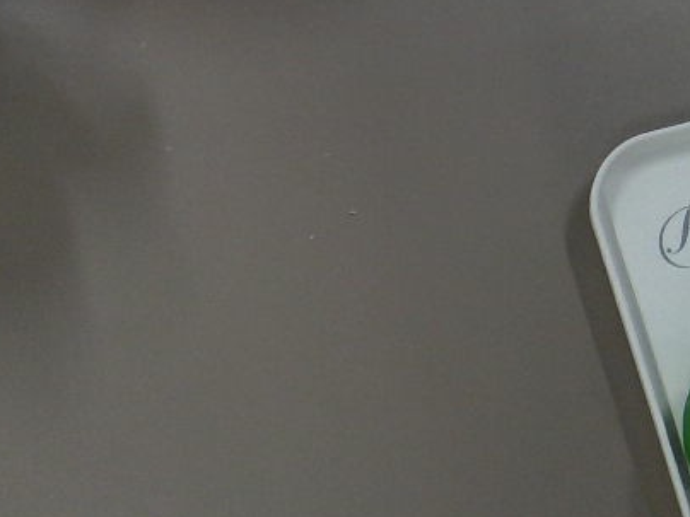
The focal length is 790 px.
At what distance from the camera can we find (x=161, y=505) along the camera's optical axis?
345 millimetres

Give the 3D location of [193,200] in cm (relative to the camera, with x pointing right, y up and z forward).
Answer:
(-6.9, 2.6, 36.6)

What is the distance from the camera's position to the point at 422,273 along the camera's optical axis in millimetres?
357

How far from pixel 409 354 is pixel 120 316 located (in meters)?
0.130

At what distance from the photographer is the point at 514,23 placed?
0.374 meters

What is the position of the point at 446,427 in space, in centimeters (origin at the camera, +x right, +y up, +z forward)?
(4.5, -7.4, 34.7)

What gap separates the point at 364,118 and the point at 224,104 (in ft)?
0.214

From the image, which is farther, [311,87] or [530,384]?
[311,87]

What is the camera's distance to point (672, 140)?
35.9 centimetres

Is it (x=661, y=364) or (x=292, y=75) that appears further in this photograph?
(x=292, y=75)

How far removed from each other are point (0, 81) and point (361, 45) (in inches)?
6.66

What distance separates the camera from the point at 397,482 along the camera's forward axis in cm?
34.4

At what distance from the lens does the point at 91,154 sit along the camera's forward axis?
1.215 ft

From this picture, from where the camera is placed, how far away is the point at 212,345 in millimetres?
355

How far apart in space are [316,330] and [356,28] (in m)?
0.143

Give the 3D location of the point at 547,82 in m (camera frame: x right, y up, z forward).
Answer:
(0.094, 0.082, 0.369)

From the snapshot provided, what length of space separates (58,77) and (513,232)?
22.3 cm

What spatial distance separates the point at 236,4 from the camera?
38.0cm

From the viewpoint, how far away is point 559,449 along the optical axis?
13.52 inches

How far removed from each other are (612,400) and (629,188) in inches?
3.78
